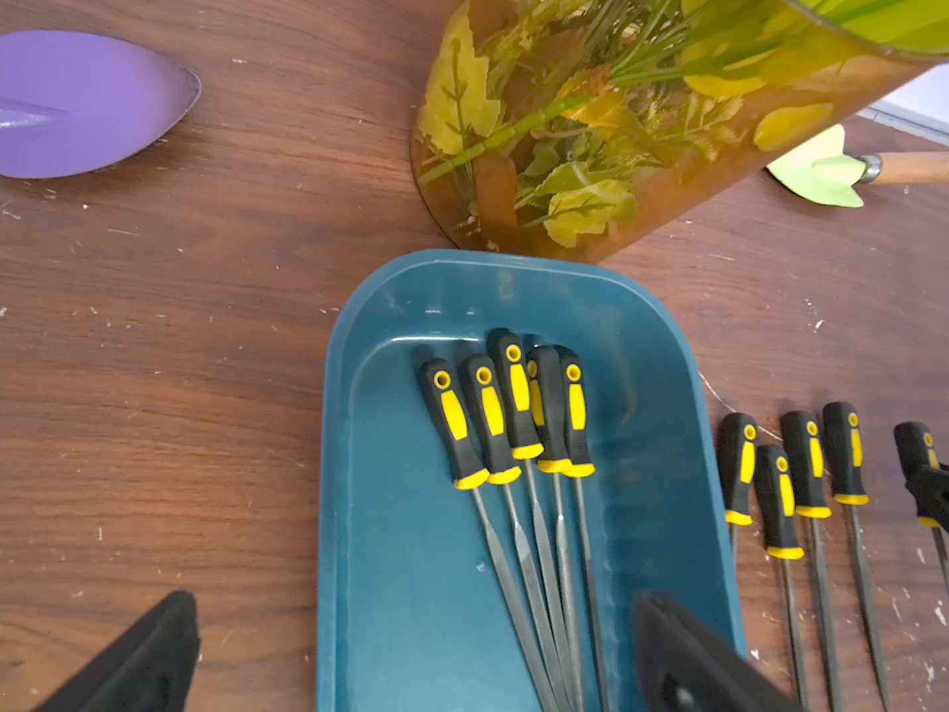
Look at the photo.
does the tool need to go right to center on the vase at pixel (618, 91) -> yep
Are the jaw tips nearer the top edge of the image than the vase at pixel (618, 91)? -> nope
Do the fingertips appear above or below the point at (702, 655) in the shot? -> above
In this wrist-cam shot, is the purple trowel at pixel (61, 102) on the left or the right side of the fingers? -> left
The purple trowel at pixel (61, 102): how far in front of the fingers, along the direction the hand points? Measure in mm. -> about 176 millimetres
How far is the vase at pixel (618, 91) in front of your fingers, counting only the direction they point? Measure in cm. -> about 11.8 centimetres
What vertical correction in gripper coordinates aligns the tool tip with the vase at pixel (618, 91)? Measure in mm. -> 92 millimetres up
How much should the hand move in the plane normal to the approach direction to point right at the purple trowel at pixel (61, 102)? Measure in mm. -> 165 millimetres to the left and 89 millimetres up
